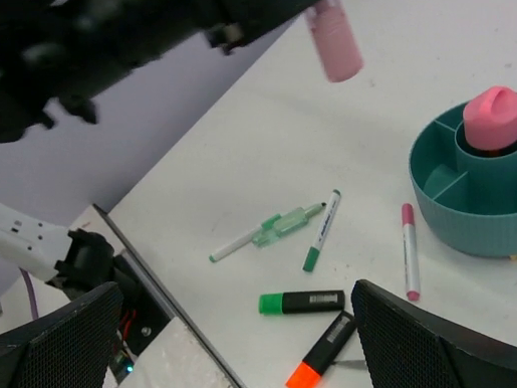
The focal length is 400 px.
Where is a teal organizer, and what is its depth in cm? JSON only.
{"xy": [487, 207], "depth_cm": 38.4}
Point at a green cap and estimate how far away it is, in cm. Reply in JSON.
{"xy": [270, 306], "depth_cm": 48.1}
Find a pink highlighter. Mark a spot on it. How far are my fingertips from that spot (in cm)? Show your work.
Where the fingertips would meet: at (236, 282), depth ≈ 14.9 cm
Pink highlighter: at (326, 17), depth ≈ 25.3 cm
Ahead = object depth - fingertip depth = 25.3 - 14.9 = 10.4 cm
Right of the fingertips ≈ 5.8 cm
Down from the fingertips ≈ -15.8 cm
Total distance = √(ahead² + right² + down²) = √(10.4² + 5.8² + (-15.8)²) = 19.8 cm
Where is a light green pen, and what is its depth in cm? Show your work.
Location: (297, 218)
Edges: (253, 242), (325, 204)
Size in pixels = √((325 - 253)² + (242 - 204)²) = 81 px
Physical size ≈ 11.2 cm
Distance = focal length × physical size / size in pixels = 400 × 11.2 / 81 = 55.3 cm
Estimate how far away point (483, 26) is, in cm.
57.7
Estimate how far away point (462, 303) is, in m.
0.392
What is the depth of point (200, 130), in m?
0.798
